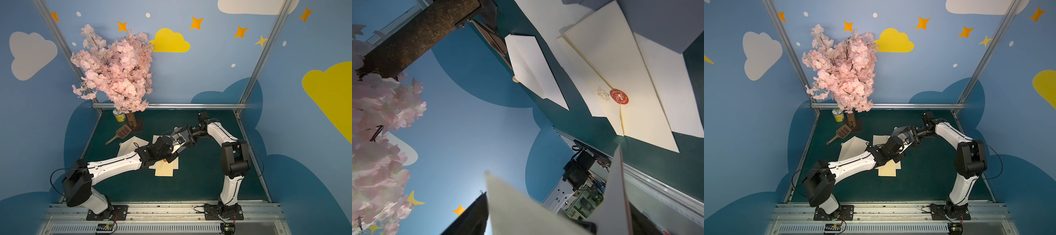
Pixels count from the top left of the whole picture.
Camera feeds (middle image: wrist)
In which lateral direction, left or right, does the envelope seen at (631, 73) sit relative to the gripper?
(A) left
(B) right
(B)

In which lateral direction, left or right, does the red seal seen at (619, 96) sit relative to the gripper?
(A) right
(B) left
(A)

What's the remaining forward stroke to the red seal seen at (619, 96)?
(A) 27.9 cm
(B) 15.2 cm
(B)

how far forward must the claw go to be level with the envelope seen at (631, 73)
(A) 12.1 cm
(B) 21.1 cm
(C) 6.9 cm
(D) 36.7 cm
(A)

